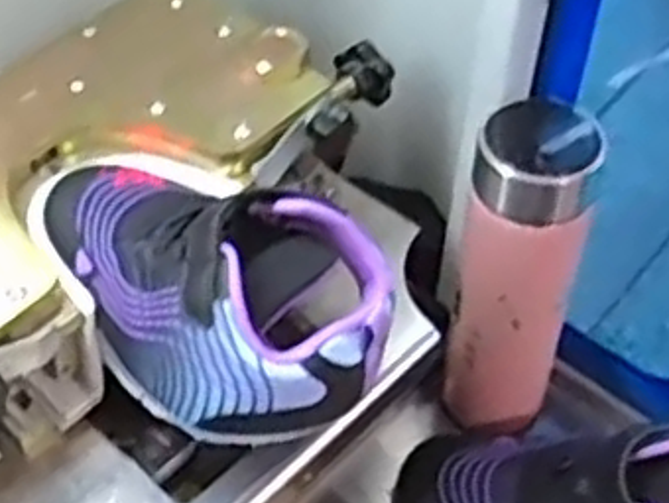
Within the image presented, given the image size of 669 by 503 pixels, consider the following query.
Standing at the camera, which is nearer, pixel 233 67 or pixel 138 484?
pixel 138 484

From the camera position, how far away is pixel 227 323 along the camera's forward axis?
0.462m

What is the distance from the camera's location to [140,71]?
0.604 metres

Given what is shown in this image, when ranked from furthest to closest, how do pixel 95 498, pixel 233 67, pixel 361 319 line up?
pixel 233 67 > pixel 95 498 > pixel 361 319

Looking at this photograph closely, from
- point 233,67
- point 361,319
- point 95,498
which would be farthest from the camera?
point 233,67

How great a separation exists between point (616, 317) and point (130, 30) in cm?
145.2

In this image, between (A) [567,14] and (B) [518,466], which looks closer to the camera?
(A) [567,14]

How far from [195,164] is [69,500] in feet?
0.585

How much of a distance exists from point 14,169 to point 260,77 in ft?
0.454

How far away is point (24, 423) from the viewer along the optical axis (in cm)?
55.3

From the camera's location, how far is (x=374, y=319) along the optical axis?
1.517 ft

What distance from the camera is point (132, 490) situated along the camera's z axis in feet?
1.783

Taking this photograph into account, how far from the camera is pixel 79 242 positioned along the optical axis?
1.751ft

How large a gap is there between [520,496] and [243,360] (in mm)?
242

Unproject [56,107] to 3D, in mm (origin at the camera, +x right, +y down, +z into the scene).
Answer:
(-147, -76, 589)

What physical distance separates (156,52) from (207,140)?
72 millimetres

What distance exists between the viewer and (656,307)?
6.320 feet

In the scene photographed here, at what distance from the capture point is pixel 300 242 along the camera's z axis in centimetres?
52.7

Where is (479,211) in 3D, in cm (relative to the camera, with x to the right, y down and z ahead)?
(7.6, -2.1, 61.0)

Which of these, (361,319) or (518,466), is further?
(518,466)

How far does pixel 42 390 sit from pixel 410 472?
9.82 inches

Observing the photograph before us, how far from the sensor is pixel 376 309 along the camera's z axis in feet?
1.520

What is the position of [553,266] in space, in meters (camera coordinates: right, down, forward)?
(0.120, 0.008, 0.640)
